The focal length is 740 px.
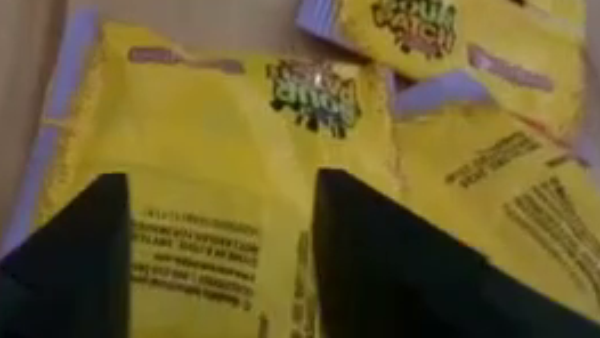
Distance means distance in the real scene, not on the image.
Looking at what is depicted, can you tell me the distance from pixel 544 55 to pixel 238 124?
10.2 centimetres

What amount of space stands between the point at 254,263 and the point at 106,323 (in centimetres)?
5.7

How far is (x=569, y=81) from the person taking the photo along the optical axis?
214 millimetres

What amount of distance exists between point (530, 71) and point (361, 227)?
134 millimetres

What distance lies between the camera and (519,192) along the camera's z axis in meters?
0.168

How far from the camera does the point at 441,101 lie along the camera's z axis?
0.609 ft

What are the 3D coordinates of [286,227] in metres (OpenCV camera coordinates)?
(-0.003, 0.011, 0.142)

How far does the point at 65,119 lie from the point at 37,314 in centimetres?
8.7

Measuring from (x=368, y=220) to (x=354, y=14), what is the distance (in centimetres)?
11.1

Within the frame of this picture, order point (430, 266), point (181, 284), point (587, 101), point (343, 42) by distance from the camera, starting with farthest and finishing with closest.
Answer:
point (587, 101) → point (343, 42) → point (181, 284) → point (430, 266)

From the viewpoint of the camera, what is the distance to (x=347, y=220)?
0.300ft

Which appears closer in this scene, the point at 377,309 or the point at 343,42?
the point at 377,309

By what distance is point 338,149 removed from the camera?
158mm

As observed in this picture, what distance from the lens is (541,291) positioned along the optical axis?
0.157m

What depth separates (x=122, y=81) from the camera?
15.0 centimetres

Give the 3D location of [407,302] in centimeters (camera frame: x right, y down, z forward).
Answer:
(1.0, 1.3, 7.7)

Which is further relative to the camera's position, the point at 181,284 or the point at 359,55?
the point at 359,55

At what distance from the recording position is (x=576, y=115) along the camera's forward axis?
20.9 cm

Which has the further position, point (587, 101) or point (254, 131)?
point (587, 101)

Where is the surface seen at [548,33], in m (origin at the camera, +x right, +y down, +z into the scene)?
(0.067, -0.038, 0.220)

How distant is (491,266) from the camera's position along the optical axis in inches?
3.20

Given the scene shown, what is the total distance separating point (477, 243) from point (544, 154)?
1.20 inches

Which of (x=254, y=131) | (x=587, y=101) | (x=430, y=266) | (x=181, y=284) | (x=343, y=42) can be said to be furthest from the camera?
(x=587, y=101)
